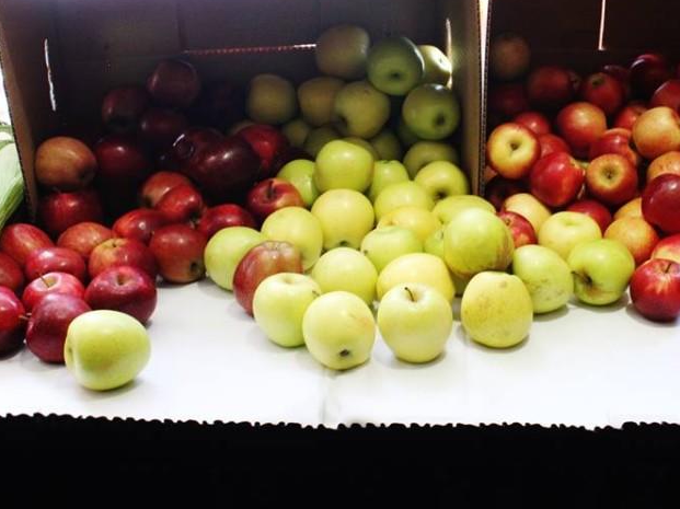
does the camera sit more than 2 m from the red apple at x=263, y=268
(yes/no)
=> No.
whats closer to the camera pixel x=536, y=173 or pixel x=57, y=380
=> Pixel x=57, y=380.
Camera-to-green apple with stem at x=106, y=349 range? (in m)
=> 1.10 m.
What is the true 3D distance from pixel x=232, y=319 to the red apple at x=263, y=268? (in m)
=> 0.06 m.
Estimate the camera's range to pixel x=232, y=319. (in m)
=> 1.24 m.
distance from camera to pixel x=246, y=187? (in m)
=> 1.40 m.
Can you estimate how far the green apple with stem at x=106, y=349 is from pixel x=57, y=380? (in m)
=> 0.07 m.
